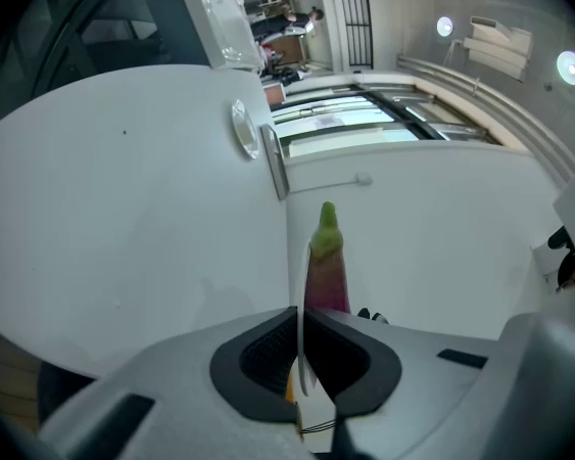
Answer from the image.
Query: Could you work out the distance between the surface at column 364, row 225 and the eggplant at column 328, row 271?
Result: around 800 millimeters
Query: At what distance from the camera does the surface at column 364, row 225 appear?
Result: around 799 millimeters
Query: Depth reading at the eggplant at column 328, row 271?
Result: around 107 millimeters
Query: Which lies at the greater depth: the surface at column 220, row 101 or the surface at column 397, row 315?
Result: the surface at column 397, row 315
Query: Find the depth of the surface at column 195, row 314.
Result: around 151 millimeters
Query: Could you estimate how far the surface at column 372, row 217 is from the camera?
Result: around 808 millimeters
